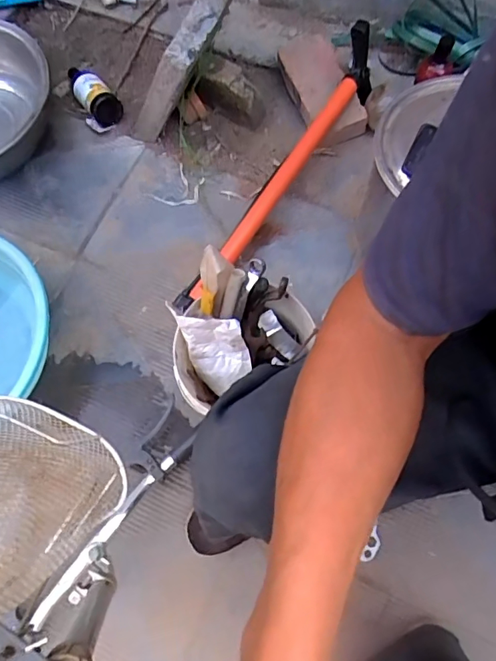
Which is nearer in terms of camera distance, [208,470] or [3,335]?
[208,470]

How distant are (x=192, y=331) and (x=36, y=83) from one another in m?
0.75

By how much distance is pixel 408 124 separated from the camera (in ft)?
2.25

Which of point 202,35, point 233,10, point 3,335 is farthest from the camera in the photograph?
point 233,10

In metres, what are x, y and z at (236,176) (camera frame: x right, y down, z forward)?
(-0.024, -0.319, 0.990)

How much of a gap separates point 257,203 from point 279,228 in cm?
6.7

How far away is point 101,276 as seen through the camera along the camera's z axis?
956 millimetres

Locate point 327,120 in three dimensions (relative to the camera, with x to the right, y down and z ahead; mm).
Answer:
(151, -401, 910)

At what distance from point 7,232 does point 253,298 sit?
1.856ft

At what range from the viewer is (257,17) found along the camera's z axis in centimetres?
107.7

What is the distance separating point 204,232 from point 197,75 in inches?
11.48

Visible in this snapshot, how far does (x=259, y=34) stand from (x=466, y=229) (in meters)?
1.04

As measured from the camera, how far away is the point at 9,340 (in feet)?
2.98

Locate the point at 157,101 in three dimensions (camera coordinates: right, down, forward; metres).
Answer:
(-0.162, -0.410, 0.855)

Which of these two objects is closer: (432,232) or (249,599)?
(432,232)

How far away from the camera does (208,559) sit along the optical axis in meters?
0.79

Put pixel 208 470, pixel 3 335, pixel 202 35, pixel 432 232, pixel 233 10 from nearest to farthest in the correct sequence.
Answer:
pixel 432 232, pixel 208 470, pixel 202 35, pixel 3 335, pixel 233 10

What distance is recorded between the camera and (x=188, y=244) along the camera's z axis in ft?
3.21

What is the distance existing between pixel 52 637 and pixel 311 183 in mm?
850

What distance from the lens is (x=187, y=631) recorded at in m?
0.76

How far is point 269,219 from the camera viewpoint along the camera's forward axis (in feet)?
3.09

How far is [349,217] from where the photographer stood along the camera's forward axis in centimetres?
92.9

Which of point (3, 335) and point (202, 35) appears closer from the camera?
point (202, 35)
